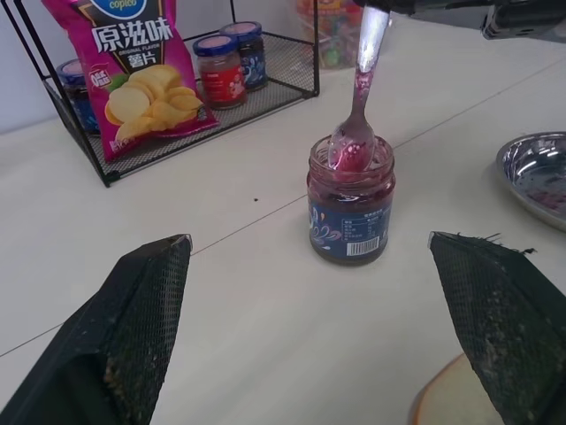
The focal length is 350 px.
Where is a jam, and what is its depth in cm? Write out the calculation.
Position in the image: (348, 203)
Edges: (309, 201), (391, 200)
Size in pixels = sqrt((391 - 309)^2 + (201 - 200)^2) = 82 px
True size ≈ 5.2 cm
Depth = focal length * true size / size in pixels = 350 * 5.2 / 82 = 22.2 cm
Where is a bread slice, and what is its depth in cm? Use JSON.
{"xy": [455, 398], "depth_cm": 16.2}
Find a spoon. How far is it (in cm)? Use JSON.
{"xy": [352, 141], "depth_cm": 20.7}
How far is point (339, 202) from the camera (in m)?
0.213
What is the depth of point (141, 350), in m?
0.067
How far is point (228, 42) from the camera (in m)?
0.426
